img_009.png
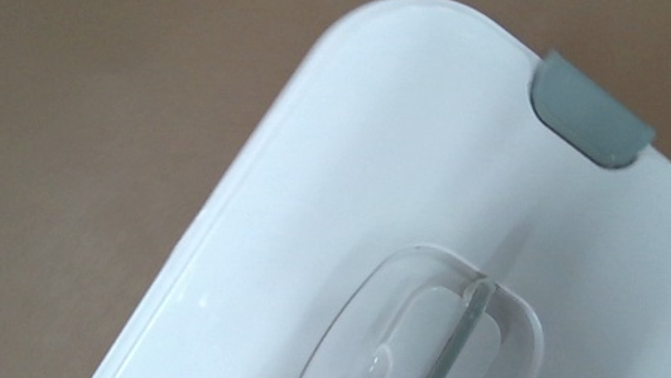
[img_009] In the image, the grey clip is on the right.
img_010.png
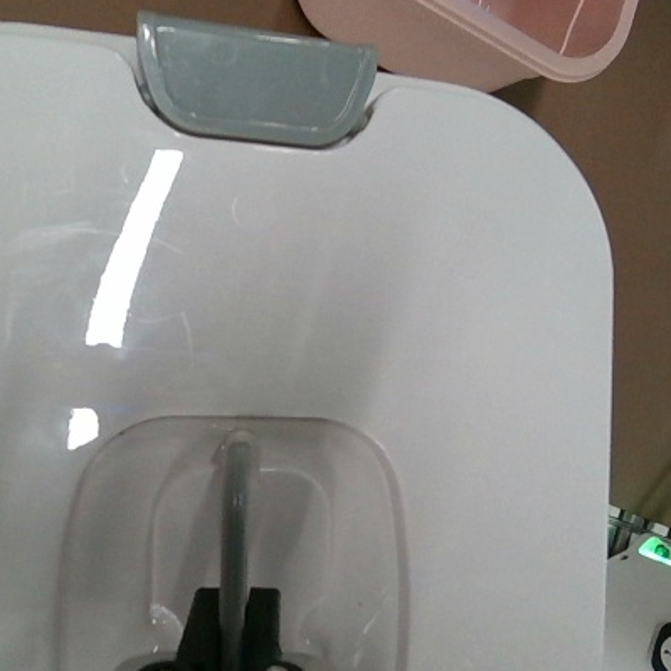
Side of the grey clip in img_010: left.
